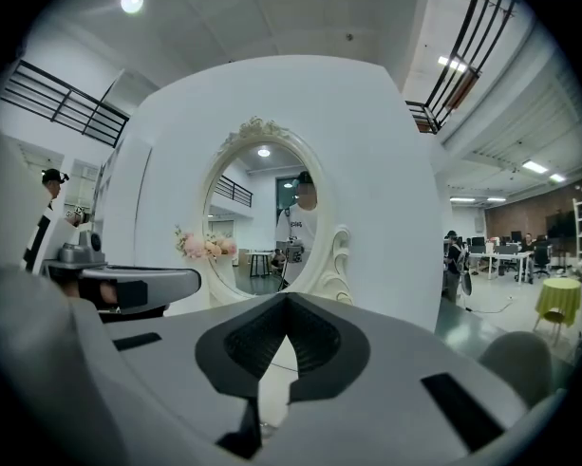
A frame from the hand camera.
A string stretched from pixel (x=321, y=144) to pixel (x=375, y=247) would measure 36cm.
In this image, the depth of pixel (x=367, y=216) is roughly 38cm.
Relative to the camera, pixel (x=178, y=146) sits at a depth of 55cm.
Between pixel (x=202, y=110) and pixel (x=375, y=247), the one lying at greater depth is pixel (x=202, y=110).
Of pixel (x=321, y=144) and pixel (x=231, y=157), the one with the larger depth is pixel (x=231, y=157).
